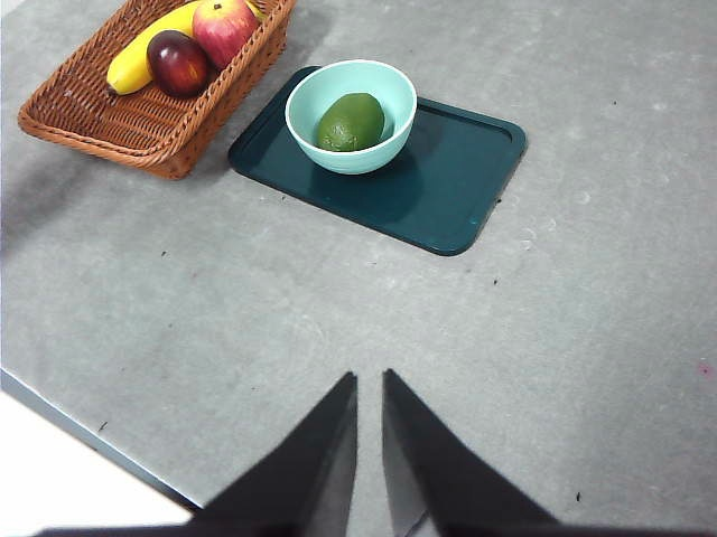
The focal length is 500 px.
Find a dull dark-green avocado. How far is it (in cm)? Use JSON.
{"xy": [351, 122], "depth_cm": 45.9}
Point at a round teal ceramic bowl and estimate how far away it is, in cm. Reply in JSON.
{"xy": [391, 93], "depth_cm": 48.5}
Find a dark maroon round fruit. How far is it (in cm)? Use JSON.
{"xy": [177, 63], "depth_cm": 52.0}
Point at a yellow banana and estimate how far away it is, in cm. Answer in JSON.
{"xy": [141, 58], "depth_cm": 54.1}
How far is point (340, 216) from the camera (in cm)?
47.2
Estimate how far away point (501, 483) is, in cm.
7.5
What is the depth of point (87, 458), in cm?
38.2
